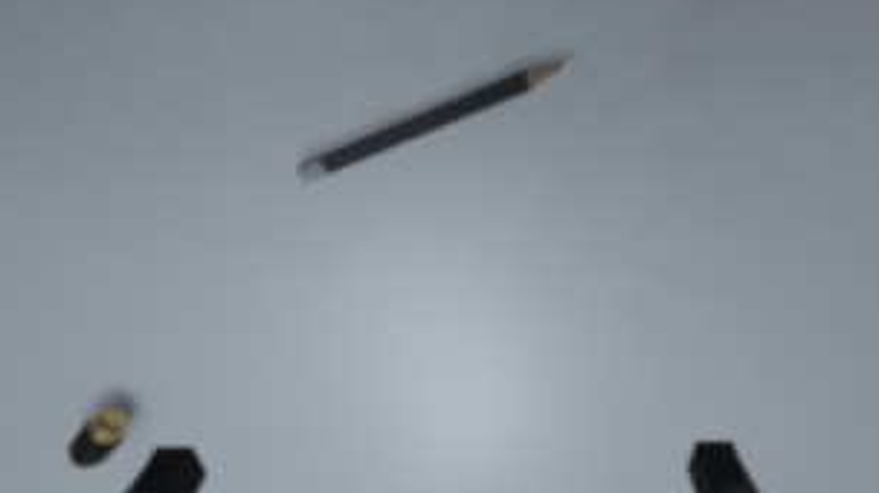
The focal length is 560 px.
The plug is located 27.2 cm from the end effector's fingertips.
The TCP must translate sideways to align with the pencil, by 2.0 cm left.
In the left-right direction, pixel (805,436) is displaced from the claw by 17.0 cm right.
